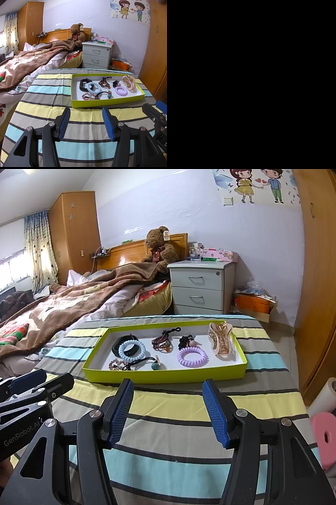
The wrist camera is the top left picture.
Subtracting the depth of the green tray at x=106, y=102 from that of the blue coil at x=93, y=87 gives 3.2 inches.
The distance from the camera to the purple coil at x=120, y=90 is 11.8 inches.
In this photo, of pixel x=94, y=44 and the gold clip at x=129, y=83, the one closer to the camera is the gold clip at x=129, y=83.
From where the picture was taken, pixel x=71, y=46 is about 43.2 inches away.
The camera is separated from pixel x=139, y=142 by 1.7 inches.
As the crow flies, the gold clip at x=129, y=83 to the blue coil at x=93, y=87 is 6.2 inches.
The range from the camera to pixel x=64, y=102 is 9.6 inches.
